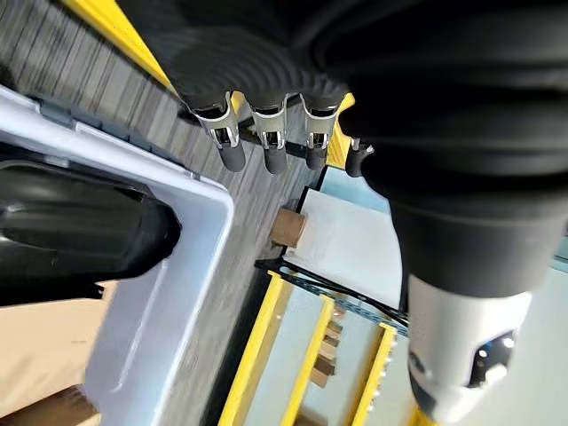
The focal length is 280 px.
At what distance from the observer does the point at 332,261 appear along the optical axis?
1.60 m

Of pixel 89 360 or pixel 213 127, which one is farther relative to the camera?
pixel 89 360

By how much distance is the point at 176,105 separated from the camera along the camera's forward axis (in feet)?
2.42

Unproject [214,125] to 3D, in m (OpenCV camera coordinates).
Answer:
(-0.036, -0.050, 0.133)

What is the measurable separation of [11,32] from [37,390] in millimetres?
531

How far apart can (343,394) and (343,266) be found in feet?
2.17

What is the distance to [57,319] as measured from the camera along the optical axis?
32.9cm

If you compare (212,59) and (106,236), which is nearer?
(212,59)

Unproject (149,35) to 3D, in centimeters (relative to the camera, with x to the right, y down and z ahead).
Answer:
(-3.5, -4.8, 6.9)

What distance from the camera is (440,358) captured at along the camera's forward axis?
6.9cm

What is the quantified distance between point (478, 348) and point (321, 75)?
0.254ft

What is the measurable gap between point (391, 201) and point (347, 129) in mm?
21

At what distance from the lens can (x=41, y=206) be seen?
281 millimetres

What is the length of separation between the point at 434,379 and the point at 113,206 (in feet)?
1.21

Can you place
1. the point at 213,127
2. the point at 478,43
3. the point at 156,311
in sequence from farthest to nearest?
the point at 156,311 → the point at 213,127 → the point at 478,43

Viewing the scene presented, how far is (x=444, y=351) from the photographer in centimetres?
6.8

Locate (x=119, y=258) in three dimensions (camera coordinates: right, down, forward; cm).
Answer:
(-22.5, 3.9, 36.8)

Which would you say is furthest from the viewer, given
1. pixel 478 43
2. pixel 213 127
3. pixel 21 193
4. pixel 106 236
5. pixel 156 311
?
pixel 156 311

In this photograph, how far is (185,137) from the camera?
0.79 meters

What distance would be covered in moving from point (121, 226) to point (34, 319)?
0.433ft

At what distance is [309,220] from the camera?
5.466ft

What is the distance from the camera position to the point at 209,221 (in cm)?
43.3

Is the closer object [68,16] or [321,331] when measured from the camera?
[68,16]
